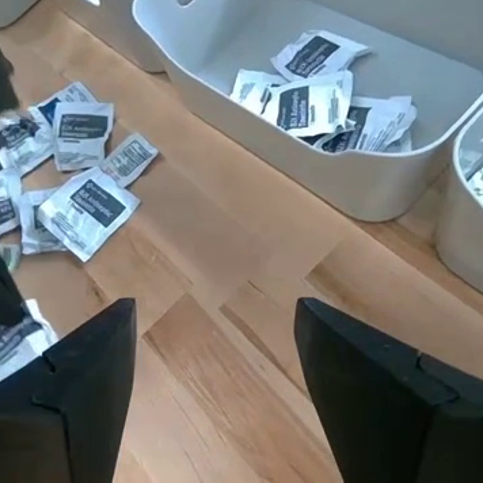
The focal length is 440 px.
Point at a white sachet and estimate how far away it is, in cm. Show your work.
Position in the image: (322, 54)
Edge pixels: (271, 62), (359, 43)
Apparent size = sqrt((359 - 271)^2 + (62 - 43)^2) = 90 px
Real size: about 5.9 cm
Depth = focal length * real size / apparent size = 440 * 5.9 / 90 = 28.8 cm
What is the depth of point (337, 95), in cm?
26.7
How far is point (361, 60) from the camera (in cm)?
29.1
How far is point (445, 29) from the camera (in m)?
0.263
